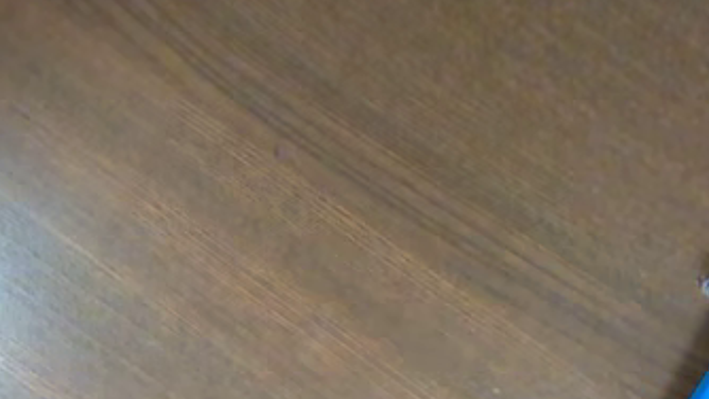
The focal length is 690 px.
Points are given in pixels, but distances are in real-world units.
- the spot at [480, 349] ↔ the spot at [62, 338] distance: 21.3 cm.
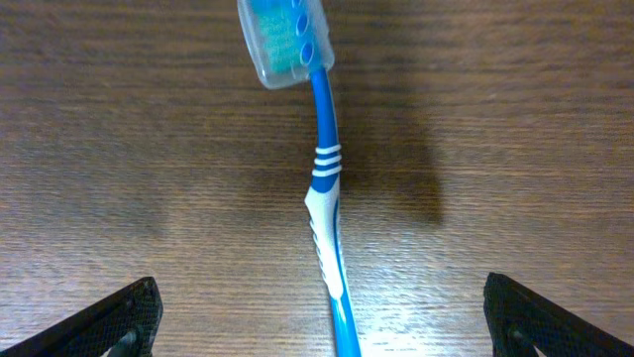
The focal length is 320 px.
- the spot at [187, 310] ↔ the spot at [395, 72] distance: 11.5 cm.
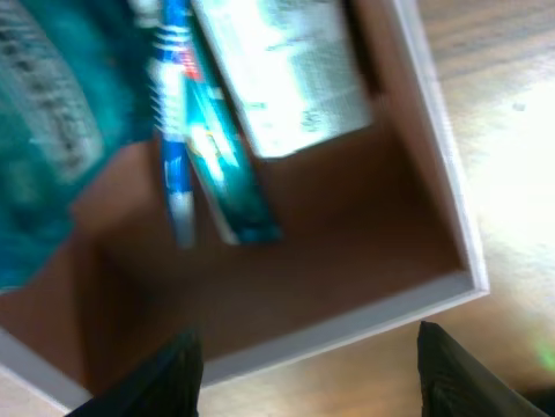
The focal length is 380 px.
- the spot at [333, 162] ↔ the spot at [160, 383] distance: 15.7 cm.
